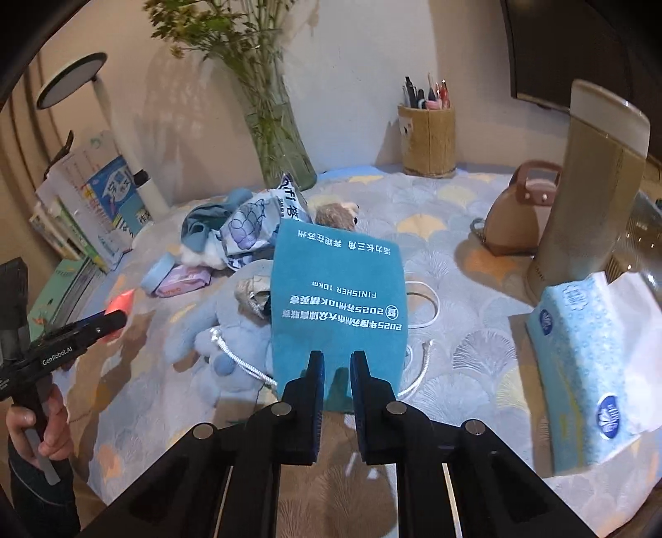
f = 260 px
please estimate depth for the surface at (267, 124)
34.2 cm

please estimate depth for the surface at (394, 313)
16.9 cm

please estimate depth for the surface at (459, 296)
21.1 cm

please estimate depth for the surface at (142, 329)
26.8 cm

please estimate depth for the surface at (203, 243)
27.2 cm

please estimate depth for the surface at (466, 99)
30.3 cm

